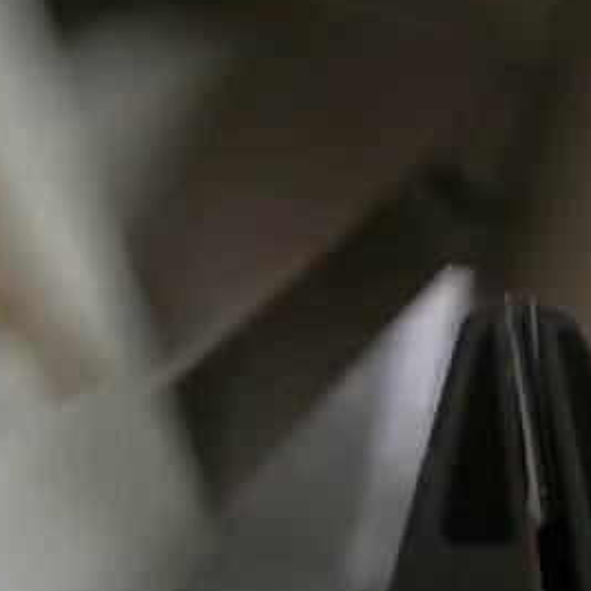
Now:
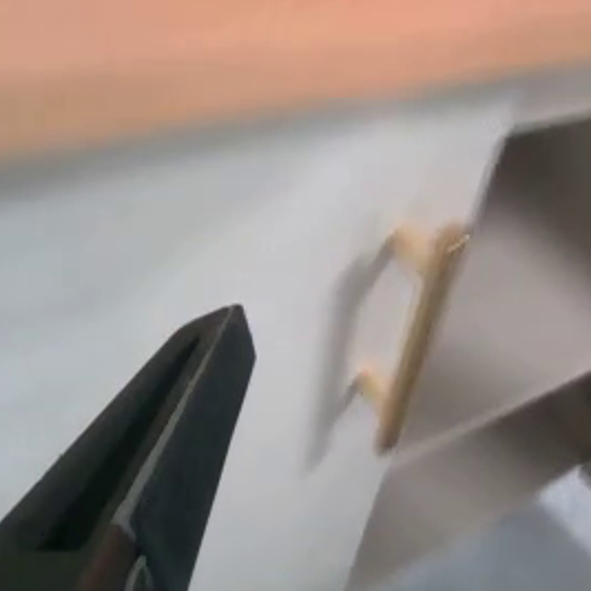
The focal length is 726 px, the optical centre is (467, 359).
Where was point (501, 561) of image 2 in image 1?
[393, 391]
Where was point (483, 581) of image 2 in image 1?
[379, 419]
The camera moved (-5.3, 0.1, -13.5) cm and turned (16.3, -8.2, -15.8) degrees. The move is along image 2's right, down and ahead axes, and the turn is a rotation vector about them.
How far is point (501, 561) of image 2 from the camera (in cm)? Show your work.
Match in image 1: (393, 391)
Lens distortion: small
Corrected for the turn = (393, 391) rotated by (-16.3, 8.2, 15.8) degrees = (460, 595)
Disparity in x = 460 − 501 = -41 px
Pixels from centre = 460 − 467 = -7 px
Depth = (focal length × move right − pixels from centre × move ahead) ÷ disparity = (726 × (-5.3) − (-7) × (-13.5)) ÷ (-41) = (-3847.8 − 94.5) ÷ (-41) = -3942.3 ÷ (-41) = 96.2 cm
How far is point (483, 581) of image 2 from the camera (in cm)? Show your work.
Match in image 1: (379, 419)
Lens distortion: small
Corrected for the turn = (379, 419) rotated by (-16.3, 8.2, 15.8) degrees = (437, 620)
Disparity in x = 437 − 483 = -46 px
Pixels from centre = 437 − 467 = -30 px
Depth = (focal length × move right − pixels from centre × move ahead) ÷ disparity = (726 × (-5.3) − (-30) × (-13.5)) ÷ (-46) = (-3847.8 − 405) ÷ (-46) = -4252.8 ÷ (-46) = 92.5 cm
